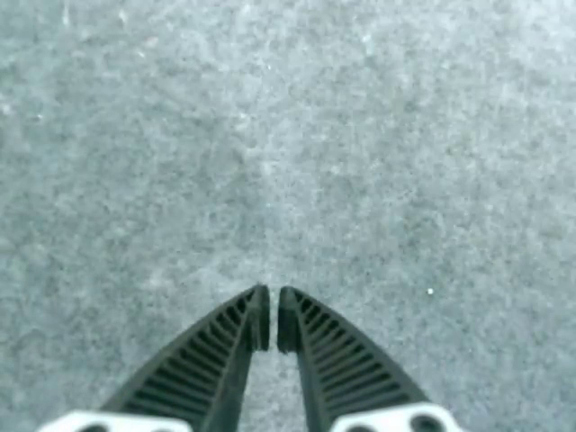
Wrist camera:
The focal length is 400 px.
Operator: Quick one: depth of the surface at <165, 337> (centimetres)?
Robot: 12.9 centimetres
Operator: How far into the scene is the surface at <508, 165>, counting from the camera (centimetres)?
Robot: 14.6 centimetres
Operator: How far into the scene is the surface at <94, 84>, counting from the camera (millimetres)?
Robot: 138 millimetres
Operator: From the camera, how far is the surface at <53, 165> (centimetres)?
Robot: 13.4 centimetres
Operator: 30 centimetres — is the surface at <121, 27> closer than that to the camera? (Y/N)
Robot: Y
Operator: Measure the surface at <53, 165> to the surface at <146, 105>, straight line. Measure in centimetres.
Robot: 3.6 centimetres
